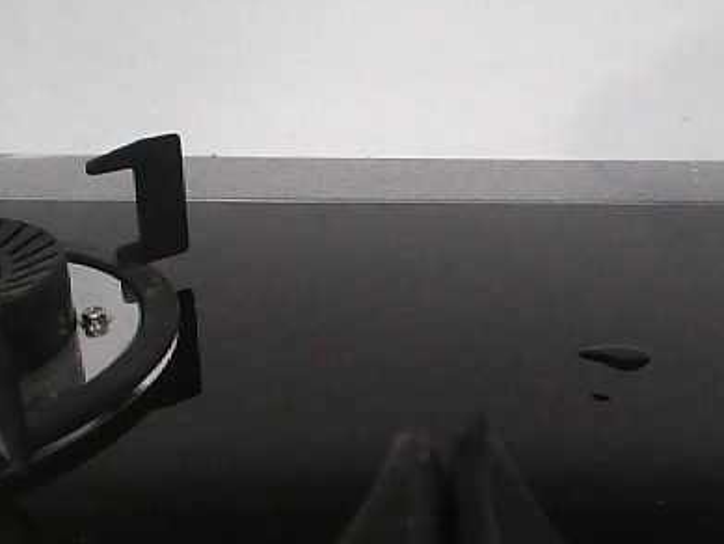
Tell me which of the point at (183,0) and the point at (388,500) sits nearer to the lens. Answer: In the comparison between the point at (183,0) and the point at (388,500), the closer to the camera is the point at (388,500).
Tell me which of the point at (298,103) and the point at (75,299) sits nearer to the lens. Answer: In the comparison between the point at (298,103) and the point at (75,299), the closer to the camera is the point at (75,299).
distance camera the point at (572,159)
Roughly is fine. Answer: Measured from the camera, the point at (572,159) is 22 inches away.
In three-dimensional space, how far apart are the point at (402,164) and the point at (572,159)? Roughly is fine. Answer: The Euclidean distance from the point at (402,164) to the point at (572,159) measures 4 inches.
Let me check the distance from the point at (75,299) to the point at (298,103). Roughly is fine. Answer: The point at (75,299) and the point at (298,103) sit about 9 inches from each other.
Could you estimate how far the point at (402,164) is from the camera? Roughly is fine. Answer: The picture puts the point at (402,164) at a depth of 21 inches.
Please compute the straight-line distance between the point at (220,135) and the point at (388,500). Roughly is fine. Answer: The Euclidean distance from the point at (220,135) to the point at (388,500) measures 19 inches.
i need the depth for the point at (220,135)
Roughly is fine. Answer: The point at (220,135) sits 22 inches from the camera.
